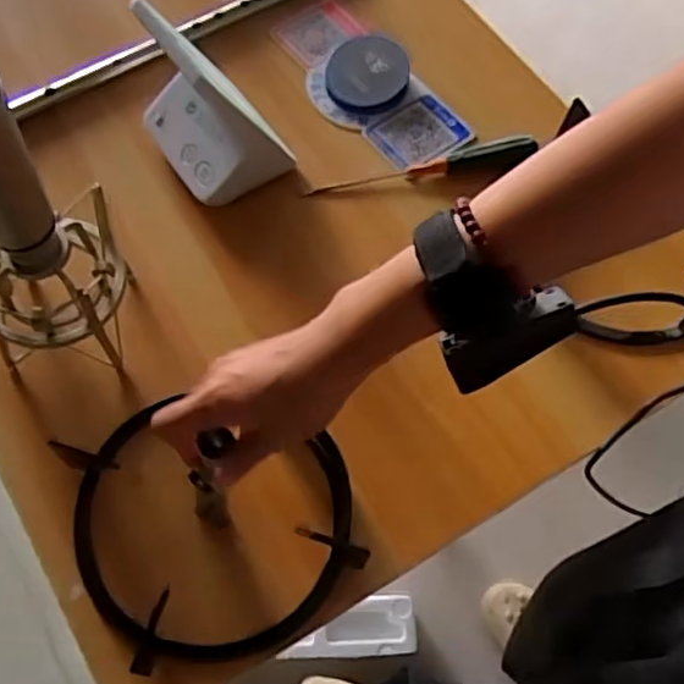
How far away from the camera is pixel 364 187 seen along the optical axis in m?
0.667

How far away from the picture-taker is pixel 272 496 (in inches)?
20.46

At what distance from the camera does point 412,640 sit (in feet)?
3.677

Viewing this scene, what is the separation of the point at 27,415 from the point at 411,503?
300mm

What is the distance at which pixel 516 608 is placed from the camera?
1136 mm

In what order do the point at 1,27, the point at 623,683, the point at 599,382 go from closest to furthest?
the point at 623,683 < the point at 599,382 < the point at 1,27

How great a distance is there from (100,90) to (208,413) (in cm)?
44.2

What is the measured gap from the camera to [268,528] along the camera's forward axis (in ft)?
1.693

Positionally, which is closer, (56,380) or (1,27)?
(56,380)

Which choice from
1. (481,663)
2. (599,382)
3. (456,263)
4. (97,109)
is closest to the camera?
(456,263)

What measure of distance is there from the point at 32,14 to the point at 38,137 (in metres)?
0.184

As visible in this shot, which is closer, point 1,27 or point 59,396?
point 59,396

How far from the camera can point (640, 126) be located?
30.0 cm

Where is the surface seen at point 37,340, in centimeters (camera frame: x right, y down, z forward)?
(-21.8, -0.1, 51.2)

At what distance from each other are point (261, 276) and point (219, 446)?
0.263m

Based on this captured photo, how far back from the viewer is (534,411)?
569mm

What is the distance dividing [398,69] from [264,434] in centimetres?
44.5

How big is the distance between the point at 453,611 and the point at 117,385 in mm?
928

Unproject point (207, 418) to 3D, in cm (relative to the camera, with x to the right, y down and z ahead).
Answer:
(-7.3, 4.1, 39.0)

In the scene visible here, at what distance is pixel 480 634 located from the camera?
4.182ft

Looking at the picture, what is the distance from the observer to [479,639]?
1270mm

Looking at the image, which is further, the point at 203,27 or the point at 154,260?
the point at 203,27

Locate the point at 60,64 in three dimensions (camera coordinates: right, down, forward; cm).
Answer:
(-30.4, -29.9, 79.3)
